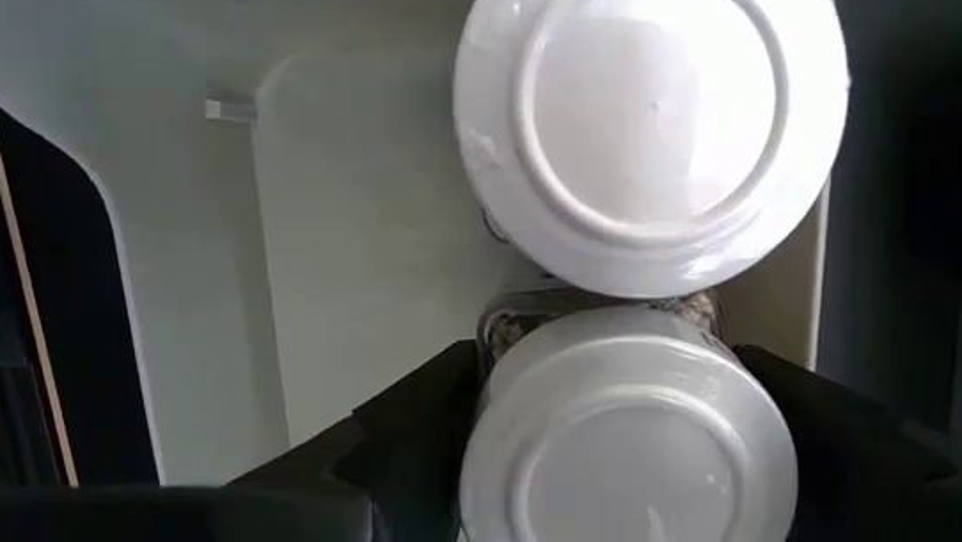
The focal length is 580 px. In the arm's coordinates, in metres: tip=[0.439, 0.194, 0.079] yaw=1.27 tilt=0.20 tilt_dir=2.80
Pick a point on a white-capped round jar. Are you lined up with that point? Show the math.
White-capped round jar: at (627, 480)
Going straight down, the gripper lands at: (610, 369)
Offset right in the image ≈ -0.001 m
Offset up in the image ≈ -0.004 m
Image right, in the arm's axes = (cos(yaw), sin(yaw)) = (cos(1.27), sin(1.27)) = (0.296, 0.955)
Image up, in the arm's axes = (-sin(yaw), cos(yaw)) = (-0.955, 0.296)
Move = offset right × image right + offset up × image up = -0.001 × (0.296, 0.955) + (-0.004) × (-0.955, 0.296) = (0.004, -0.002) m
Target = tip + move = (0.439, 0.194) + (0.004, -0.002) = (0.443, 0.192) m
Length of the move = √(0.004² + (-0.002)²) = 0.004 m
Lined up (within 0.02 m)? 0.004 < 0.02, so yes
